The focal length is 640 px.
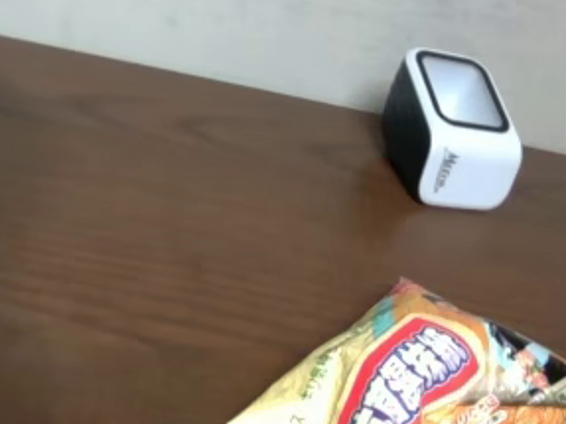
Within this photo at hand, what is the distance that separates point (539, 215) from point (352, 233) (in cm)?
20.8

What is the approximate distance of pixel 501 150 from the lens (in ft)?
1.651

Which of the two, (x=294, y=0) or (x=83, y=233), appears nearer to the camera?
(x=83, y=233)

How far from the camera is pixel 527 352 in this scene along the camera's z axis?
0.310m

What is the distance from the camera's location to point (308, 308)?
0.376 metres

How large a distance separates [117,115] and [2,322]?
0.235 meters

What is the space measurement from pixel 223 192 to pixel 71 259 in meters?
0.132

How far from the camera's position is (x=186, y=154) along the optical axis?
48.1cm

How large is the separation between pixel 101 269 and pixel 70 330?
51 millimetres

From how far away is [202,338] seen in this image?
332 mm

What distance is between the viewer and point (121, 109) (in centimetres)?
50.8

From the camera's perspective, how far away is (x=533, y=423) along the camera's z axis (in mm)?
293

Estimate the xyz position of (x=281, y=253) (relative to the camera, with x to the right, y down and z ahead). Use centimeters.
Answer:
(-0.1, 2.7, 41.3)

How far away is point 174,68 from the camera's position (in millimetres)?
596

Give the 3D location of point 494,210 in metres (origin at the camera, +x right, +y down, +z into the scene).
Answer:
(0.179, -0.001, 0.550)

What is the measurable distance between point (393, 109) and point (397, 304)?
27.6cm

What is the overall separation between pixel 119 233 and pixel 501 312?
10.11 inches

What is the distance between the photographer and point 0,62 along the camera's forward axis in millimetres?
519

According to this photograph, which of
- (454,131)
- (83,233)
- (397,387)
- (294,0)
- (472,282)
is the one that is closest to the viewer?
(397,387)

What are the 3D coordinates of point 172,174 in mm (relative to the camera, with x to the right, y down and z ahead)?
(-78, -26, 453)

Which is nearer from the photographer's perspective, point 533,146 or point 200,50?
point 200,50

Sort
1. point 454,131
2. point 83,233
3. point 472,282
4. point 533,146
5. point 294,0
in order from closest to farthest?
point 83,233, point 472,282, point 454,131, point 294,0, point 533,146

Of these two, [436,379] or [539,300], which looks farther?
[539,300]
